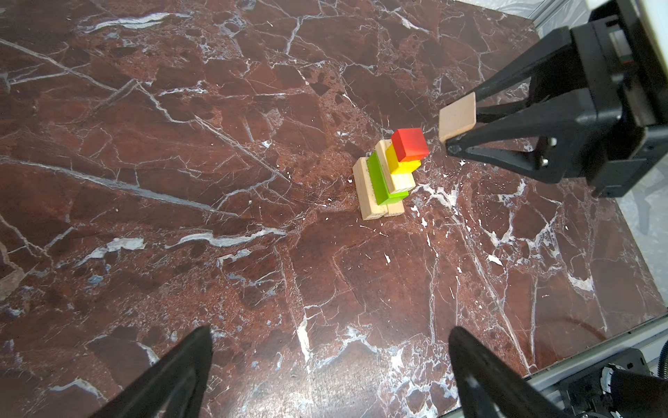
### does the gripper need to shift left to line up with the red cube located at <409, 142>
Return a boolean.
False

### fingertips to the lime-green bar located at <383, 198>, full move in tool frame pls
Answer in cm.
Right 6.7 cm / down 3.2 cm / forward 20.2 cm.

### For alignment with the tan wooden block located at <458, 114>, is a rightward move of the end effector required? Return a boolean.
True

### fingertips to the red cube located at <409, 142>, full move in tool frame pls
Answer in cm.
Right 8.4 cm / up 3.5 cm / forward 18.6 cm.

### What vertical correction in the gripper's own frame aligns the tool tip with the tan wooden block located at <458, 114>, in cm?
Up 6.7 cm.

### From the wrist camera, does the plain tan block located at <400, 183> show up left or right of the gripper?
Right.

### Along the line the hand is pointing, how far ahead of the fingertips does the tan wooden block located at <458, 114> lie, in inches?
5.2 in.

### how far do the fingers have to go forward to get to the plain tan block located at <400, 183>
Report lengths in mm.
190 mm.

